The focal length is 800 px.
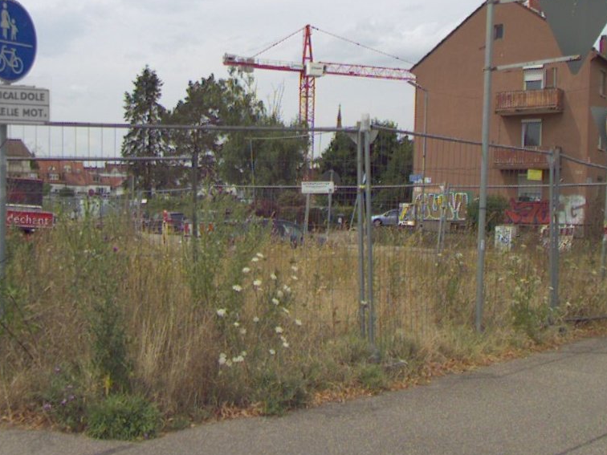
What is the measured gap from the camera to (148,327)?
17.8 ft

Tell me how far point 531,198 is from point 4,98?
4061 centimetres

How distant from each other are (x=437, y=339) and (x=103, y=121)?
11.3ft

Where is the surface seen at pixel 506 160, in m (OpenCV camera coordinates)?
(10.35, -3.36, 43.27)

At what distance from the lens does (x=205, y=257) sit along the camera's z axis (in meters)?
6.16

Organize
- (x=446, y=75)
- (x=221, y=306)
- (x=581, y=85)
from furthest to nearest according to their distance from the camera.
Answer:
(x=446, y=75) > (x=581, y=85) > (x=221, y=306)

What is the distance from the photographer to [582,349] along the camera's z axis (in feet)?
26.9

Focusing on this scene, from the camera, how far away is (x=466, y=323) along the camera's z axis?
7811mm

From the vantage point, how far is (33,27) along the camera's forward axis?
6017mm

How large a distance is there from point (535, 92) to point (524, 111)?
5.28 feet

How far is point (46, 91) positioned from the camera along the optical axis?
19.3ft

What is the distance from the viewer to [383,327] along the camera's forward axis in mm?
7370

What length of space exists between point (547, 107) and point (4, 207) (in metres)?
30.8

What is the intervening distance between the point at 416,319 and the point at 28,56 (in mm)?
4038

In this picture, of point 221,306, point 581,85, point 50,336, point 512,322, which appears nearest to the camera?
point 50,336

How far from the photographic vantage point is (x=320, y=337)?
6.48 metres

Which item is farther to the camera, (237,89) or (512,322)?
(237,89)

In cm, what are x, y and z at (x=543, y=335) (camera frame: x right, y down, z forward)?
(238, 104, 849)

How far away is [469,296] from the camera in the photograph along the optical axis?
8063mm

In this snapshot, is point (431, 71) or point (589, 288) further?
point (431, 71)

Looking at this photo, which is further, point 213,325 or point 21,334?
point 213,325

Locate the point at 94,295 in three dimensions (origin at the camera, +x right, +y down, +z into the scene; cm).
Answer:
(-136, 43, 506)

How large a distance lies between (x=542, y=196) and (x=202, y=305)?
39.6 meters
